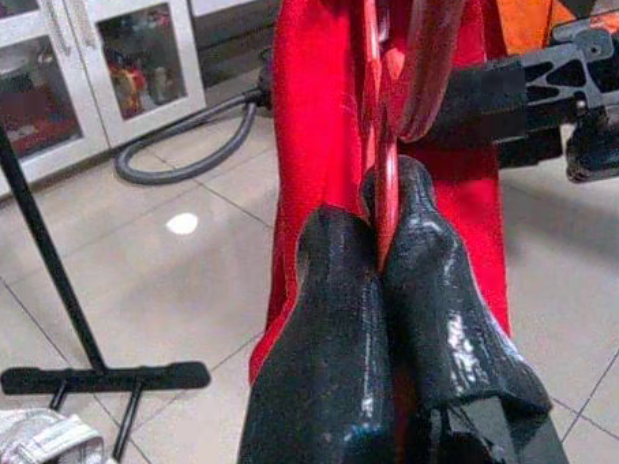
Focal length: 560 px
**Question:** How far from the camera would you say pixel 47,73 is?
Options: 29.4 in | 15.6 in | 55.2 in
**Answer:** 55.2 in

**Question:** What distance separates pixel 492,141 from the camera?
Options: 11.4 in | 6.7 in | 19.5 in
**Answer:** 6.7 in

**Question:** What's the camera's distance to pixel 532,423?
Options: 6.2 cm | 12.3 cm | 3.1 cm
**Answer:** 6.2 cm

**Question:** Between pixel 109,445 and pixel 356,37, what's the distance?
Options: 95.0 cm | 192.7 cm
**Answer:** 95.0 cm

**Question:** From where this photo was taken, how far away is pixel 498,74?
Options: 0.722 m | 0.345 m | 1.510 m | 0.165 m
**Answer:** 0.165 m

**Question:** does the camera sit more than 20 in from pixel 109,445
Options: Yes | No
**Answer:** Yes

